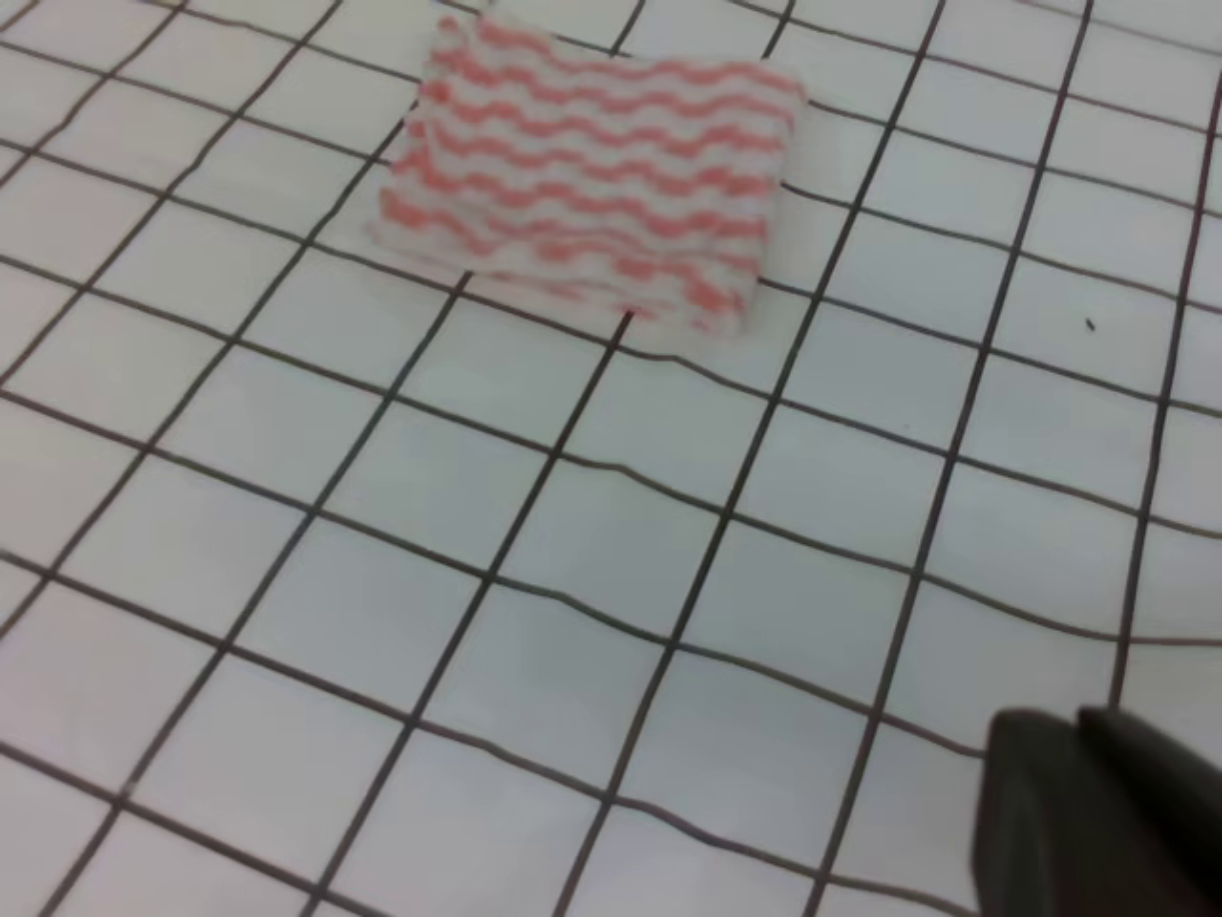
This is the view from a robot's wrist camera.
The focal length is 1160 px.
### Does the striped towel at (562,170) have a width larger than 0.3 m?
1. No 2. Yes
1

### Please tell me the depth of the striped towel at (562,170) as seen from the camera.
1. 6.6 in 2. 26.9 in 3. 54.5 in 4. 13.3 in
4

